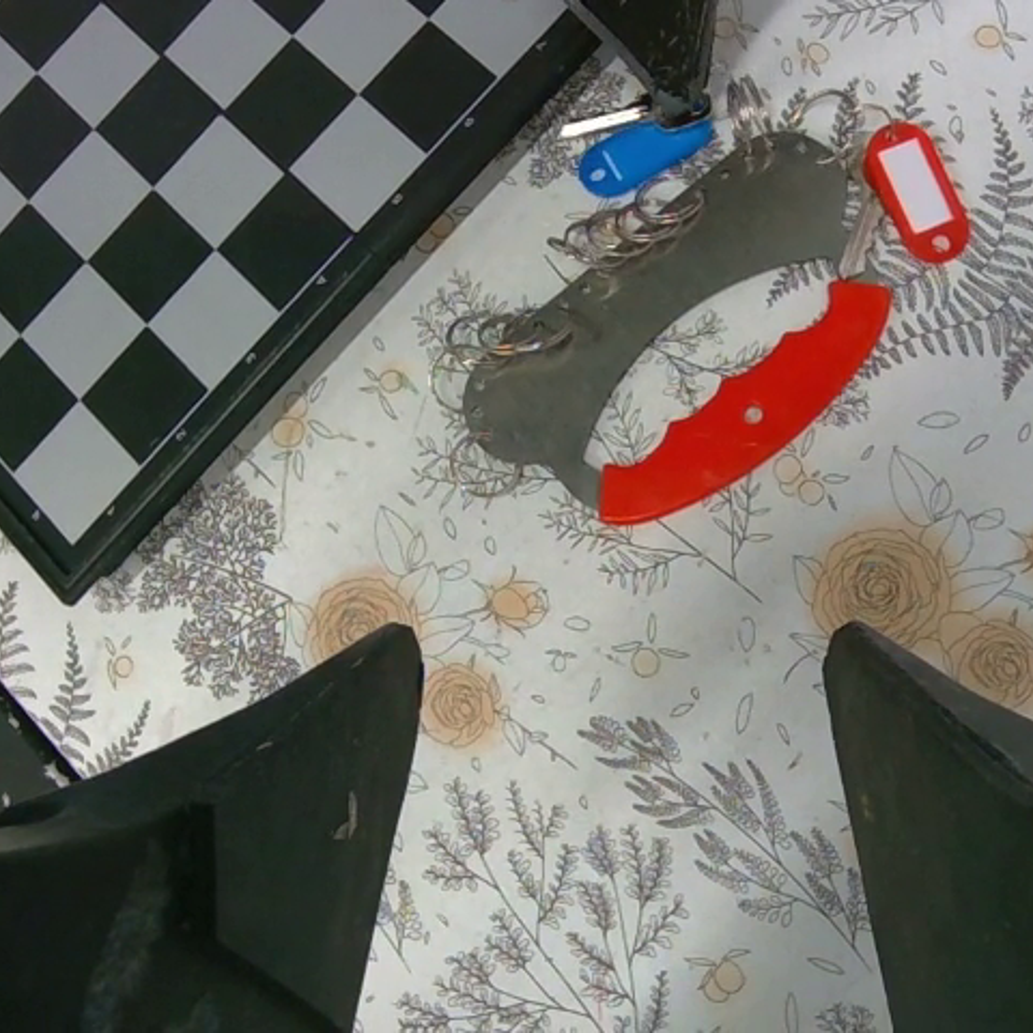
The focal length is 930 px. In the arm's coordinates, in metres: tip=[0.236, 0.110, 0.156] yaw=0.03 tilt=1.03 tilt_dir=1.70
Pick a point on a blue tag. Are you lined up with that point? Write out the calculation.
Blue tag: at (646, 149)
Where the gripper would land if lowered vertically: (705, 653)
Offset right in the picture ≈ -0.017 m
Offset up in the picture ≈ 0.170 m
Picture right, in the arm's axes = (cos(yaw), sin(yaw)) = (cos(0.03), sin(0.03)) = (1.000, 0.030)
Picture up, in the arm's axes = (-sin(yaw), cos(yaw)) = (-0.030, 1.000)
Move = offset right · picture right + offset up · picture up = -0.017 · (1.000, 0.030) + 0.170 · (-0.030, 1.000) = (-0.022, 0.169) m
Target = tip + move = (0.236, 0.110) + (-0.022, 0.169) = (0.214, 0.279) m
Distance to move = √((-0.022)² + 0.169²) = 0.170 m
Lined up (within 0.02 m)? 0.170 ≥ 0.02, so no
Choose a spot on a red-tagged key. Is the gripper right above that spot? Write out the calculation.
Red-tagged key: at (904, 173)
Where the gripper would land if lowered vertically: (705, 653)
Offset right in the picture ≈ 0.068 m
Offset up in the picture ≈ 0.155 m
Picture right, in the arm's axes = (cos(yaw), sin(yaw)) = (cos(0.03), sin(0.03)) = (1.000, 0.030)
Picture up, in the arm's axes = (-sin(yaw), cos(yaw)) = (-0.030, 1.000)
Move = offset right · picture right + offset up · picture up = 0.068 · (1.000, 0.030) + 0.155 · (-0.030, 1.000) = (0.063, 0.157) m
Target = tip + move = (0.236, 0.110) + (0.063, 0.157) = (0.299, 0.267) m
Distance to move = √(0.063² + 0.157²) = 0.169 m
Lined up (within 0.02 m)? 0.169 ≥ 0.02, so no
